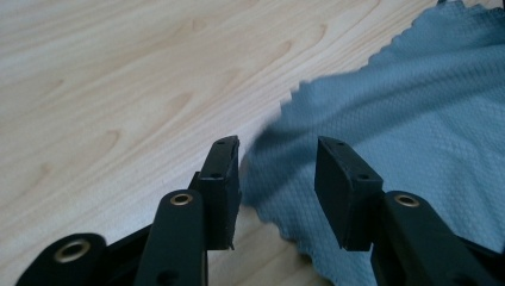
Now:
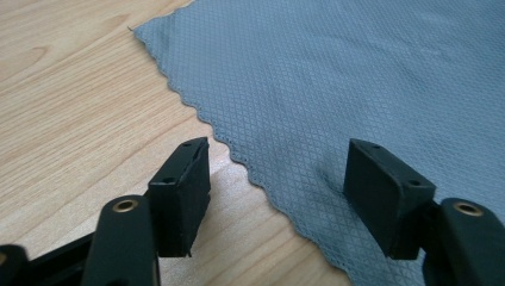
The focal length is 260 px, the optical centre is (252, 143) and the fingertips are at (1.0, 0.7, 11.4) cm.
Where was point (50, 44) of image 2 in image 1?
[121, 128]
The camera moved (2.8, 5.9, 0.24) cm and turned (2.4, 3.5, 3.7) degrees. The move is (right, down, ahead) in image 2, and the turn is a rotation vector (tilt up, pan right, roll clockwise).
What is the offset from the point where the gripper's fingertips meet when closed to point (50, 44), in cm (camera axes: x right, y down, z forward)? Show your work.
Match in image 1: (121, 128)
Lens distortion: small
Corrected for the turn = (121, 128) rotated by (-2.4, -3.5, -3.7) degrees = (100, 148)
Parallax in y = 148 - 44 = 104 px
Pixels from centre = 148 - 143 = 5 px
Depth = (focal length · move down - pixels from centre · move ahead) / parallax = (260 · 5.9 - 5 · 0.24) / 104 = (1534 - 1.2) / 104 = 1532.8 / 104 = 14.7 cm
Right of the camera ≈ -11.6 cm
Down from the camera ≈ -5.7 cm
Offset = (right, down, depth) - fingertips = (-11.6, -5.7, 14.7) - (1.0, 0.7, 11.4) = (-12.6, -6.4, 3.3) cm
Between the fingers? no
